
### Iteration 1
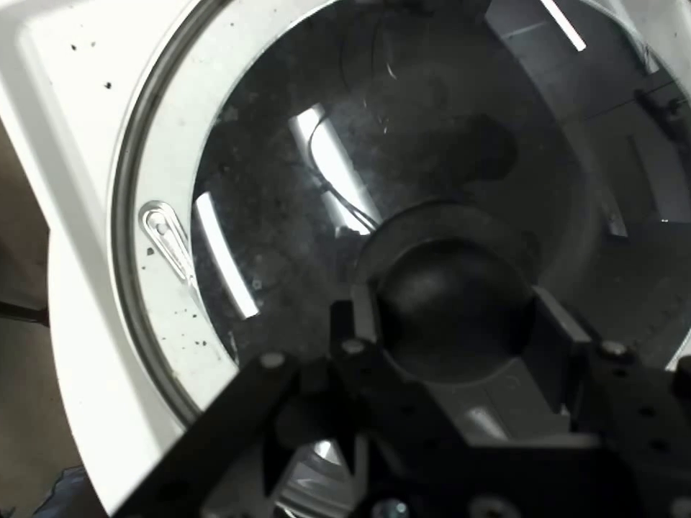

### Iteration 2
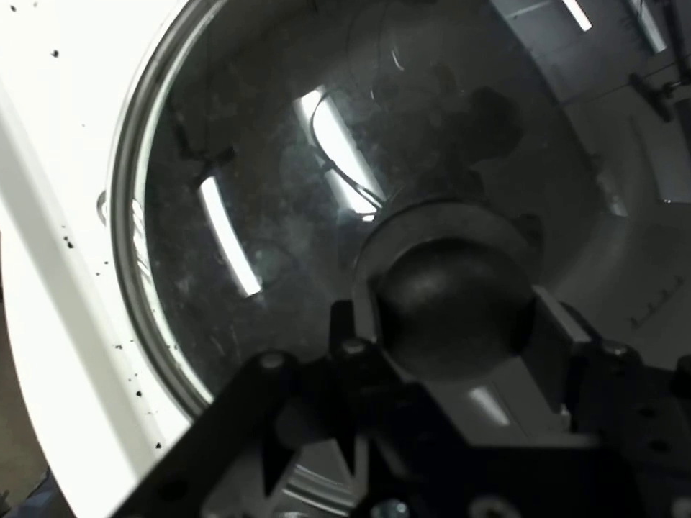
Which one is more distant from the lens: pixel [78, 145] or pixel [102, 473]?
pixel [102, 473]
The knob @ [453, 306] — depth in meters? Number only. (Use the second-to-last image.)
0.152
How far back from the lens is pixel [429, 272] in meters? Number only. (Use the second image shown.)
0.151
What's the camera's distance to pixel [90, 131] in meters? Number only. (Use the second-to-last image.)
0.381
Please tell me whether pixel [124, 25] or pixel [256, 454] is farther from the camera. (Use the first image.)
pixel [124, 25]
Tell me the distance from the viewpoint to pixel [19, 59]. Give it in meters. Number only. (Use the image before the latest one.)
0.364
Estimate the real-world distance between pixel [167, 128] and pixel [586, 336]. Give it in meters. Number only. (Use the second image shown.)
0.170
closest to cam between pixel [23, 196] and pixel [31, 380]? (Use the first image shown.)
pixel [23, 196]
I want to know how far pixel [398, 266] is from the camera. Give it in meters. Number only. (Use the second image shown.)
0.156
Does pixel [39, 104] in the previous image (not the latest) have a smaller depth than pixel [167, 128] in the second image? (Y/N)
N.
